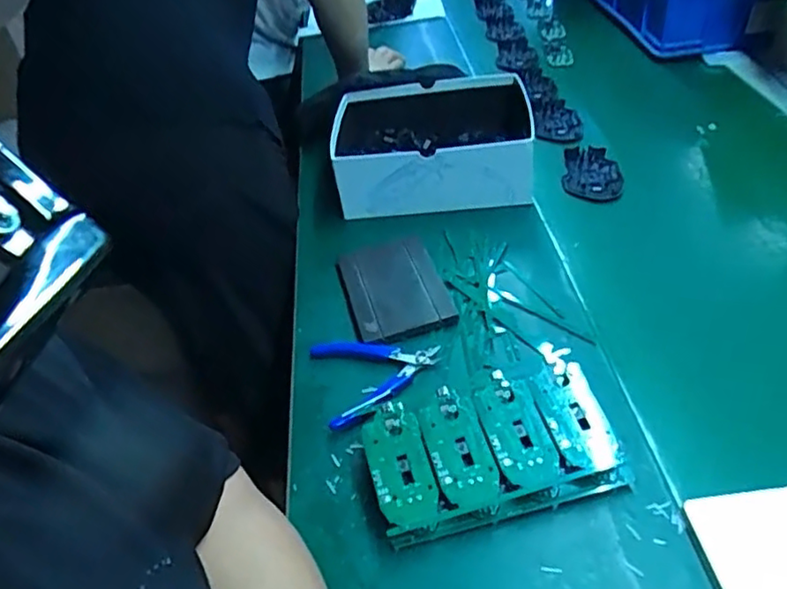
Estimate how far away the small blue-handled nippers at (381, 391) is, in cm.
56.8
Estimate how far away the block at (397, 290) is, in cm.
65.6
